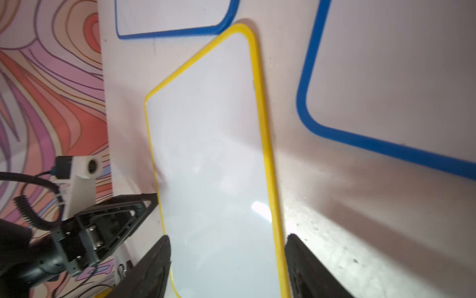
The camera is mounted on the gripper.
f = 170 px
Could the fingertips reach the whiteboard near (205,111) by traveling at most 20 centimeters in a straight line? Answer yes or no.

yes

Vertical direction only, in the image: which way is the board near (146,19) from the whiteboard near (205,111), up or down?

up

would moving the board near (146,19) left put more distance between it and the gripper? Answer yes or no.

yes

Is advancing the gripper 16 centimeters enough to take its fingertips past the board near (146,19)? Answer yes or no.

no

